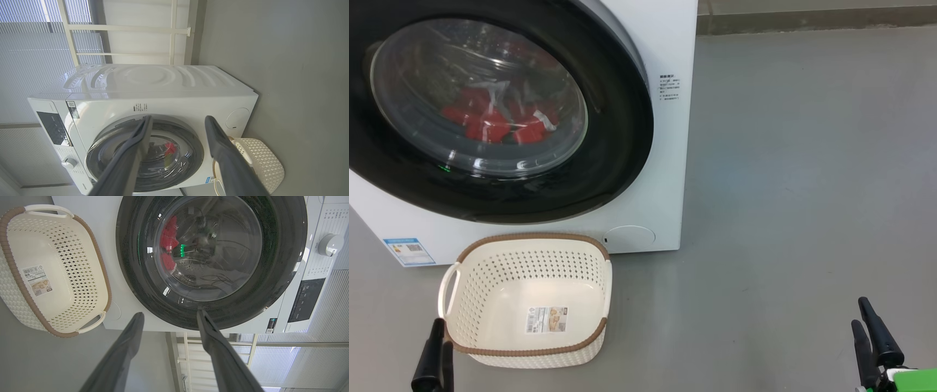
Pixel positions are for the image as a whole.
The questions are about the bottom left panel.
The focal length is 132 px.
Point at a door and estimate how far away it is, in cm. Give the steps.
Pixel: (272, 250)
Edge pixels: (120, 262), (296, 262)
Size in pixels = 296 - 120 = 176 px
Actual size: about 43.0 cm
Depth = focal length * actual size / size in pixels = 132 * 43.0 / 176 = 32.2 cm
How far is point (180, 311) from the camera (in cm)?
39.5
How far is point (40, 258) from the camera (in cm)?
33.8
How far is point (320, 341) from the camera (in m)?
1.312
